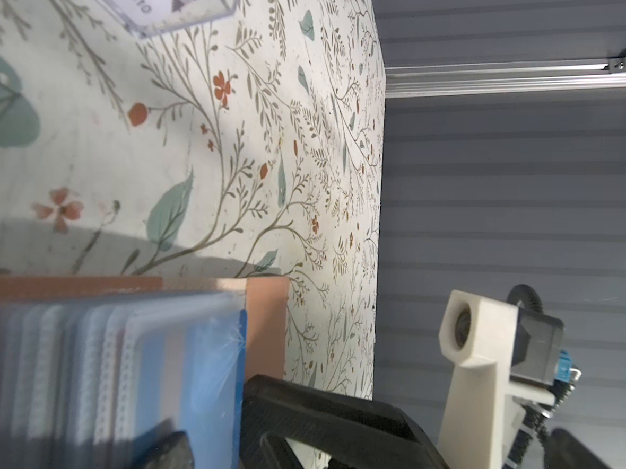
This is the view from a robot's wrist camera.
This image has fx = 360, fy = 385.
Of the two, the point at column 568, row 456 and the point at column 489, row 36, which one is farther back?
The point at column 489, row 36
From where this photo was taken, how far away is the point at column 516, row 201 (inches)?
24 in
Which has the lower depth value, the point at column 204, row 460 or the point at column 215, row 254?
The point at column 204, row 460
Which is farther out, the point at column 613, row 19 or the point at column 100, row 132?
The point at column 613, row 19
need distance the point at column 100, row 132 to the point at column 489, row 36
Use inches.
26 in
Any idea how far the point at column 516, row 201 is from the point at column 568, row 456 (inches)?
24 in
